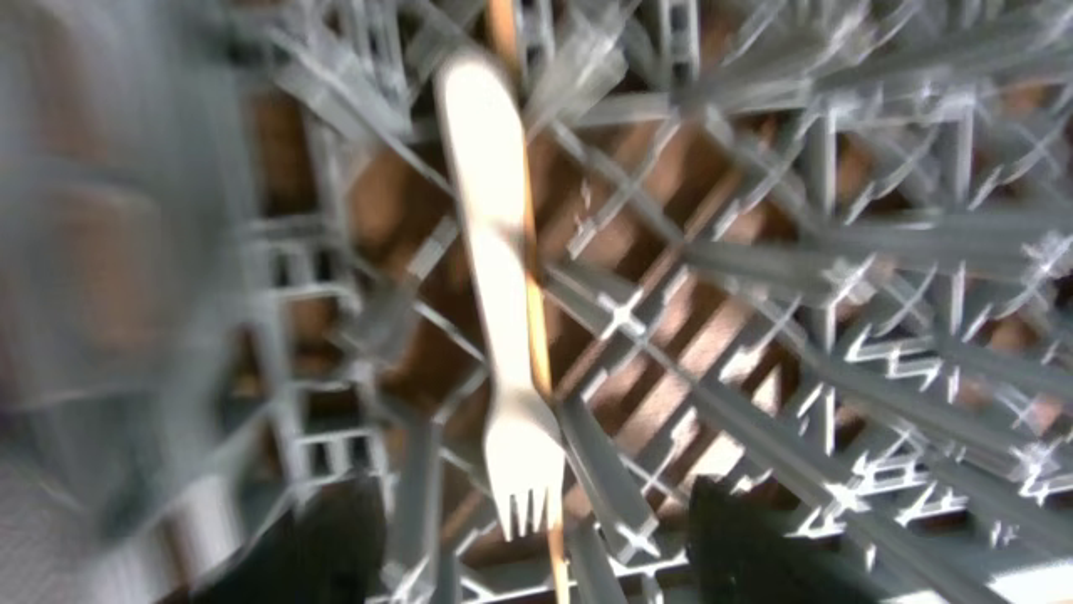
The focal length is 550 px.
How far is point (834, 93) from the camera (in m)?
0.183
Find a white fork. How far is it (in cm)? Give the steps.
Position in the image: (498, 267)
Edges: (471, 51), (537, 530)
Size in pixels = √((537 − 471)² + (530 − 51)²) = 484 px
True size ≈ 15.7 cm
Distance = focal length × true size ÷ size in pixels = 550 × 15.7 ÷ 484 = 17.8 cm
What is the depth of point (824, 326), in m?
0.210
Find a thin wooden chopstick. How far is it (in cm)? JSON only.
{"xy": [537, 361], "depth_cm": 18.2}
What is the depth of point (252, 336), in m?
0.179
